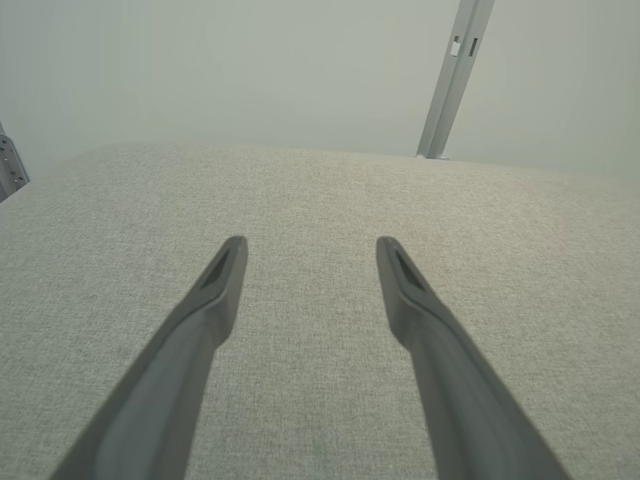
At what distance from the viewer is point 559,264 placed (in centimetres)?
28.4

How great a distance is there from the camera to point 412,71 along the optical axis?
0.686 m

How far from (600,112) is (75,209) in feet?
3.511

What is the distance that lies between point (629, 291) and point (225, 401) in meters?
0.318

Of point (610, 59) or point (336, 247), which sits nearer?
point (336, 247)

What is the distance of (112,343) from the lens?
0.612 ft

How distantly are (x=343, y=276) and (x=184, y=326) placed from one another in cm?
18.2

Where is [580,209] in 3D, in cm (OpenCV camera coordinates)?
(29.0, -3.5, 37.0)

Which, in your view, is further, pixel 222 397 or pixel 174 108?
pixel 174 108

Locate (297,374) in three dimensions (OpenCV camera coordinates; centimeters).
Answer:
(-1.3, 7.7, 18.8)

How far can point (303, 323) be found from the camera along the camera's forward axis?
212mm

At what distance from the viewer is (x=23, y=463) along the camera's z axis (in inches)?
5.48

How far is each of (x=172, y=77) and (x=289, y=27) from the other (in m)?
0.261

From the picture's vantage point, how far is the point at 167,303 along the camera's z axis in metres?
0.211

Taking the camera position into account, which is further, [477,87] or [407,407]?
[477,87]

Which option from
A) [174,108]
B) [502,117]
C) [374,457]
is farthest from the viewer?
[502,117]

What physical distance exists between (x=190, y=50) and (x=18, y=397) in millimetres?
662

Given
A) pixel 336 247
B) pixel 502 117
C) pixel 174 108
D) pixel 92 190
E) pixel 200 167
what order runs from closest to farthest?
pixel 336 247 → pixel 92 190 → pixel 200 167 → pixel 174 108 → pixel 502 117

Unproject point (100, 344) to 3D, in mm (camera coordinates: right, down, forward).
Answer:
(-131, 63, 186)

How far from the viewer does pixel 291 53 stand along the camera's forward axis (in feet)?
2.105

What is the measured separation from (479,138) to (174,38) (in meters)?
0.717

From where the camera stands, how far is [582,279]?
0.272 m

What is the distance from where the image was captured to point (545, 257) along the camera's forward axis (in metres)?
0.289
